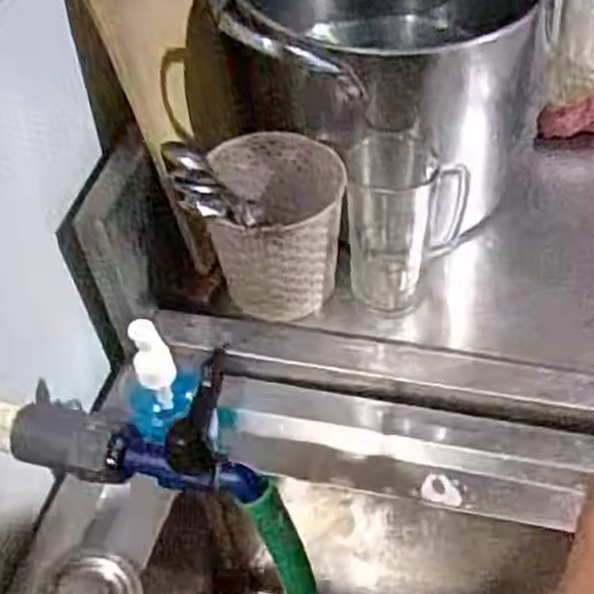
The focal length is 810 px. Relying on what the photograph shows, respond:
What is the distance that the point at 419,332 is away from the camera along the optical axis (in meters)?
0.869

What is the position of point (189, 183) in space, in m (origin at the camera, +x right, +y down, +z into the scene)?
(-0.095, -0.101, 0.766)

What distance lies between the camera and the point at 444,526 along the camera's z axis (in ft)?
2.447

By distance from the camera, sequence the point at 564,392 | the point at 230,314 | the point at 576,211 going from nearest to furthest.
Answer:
1. the point at 564,392
2. the point at 230,314
3. the point at 576,211

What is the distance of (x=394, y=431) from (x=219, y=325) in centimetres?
20.3

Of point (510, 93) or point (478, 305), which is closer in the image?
point (478, 305)

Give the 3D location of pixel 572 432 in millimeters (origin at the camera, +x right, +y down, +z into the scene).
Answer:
(261, 128, 739)

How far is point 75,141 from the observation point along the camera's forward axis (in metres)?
0.770

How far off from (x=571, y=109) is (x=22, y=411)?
822 millimetres

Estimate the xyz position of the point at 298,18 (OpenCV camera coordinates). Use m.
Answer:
(0.004, -0.304, 0.946)

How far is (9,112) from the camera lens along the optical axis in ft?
2.387

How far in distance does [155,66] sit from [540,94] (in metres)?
0.506

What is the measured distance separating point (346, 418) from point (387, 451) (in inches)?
2.07

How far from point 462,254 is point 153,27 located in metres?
0.395

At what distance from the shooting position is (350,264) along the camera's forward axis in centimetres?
83.8

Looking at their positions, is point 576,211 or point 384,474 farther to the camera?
point 576,211

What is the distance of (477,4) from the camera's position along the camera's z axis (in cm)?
100.3

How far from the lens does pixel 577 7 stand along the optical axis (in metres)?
1.022

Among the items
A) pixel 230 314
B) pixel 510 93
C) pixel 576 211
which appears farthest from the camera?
pixel 510 93

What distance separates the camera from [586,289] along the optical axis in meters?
0.949

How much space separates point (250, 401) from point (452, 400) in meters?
0.197

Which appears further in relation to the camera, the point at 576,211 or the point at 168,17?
the point at 576,211

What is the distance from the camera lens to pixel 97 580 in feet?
2.228
